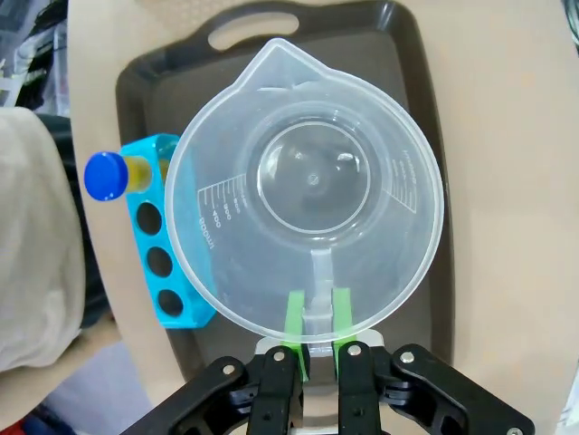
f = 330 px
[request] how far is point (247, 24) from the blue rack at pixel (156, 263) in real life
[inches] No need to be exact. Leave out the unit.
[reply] 9
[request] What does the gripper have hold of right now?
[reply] It is holding the handle of a clear plastic measuring jug.
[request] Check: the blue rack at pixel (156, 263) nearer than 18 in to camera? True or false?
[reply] True
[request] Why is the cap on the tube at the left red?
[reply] It isn't red; the cap is blue.
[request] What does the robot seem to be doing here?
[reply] It seems to be moving a measuring jug over a tray, perhaps to place it or pour from it.
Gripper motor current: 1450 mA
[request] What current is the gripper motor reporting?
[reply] 1450 mA
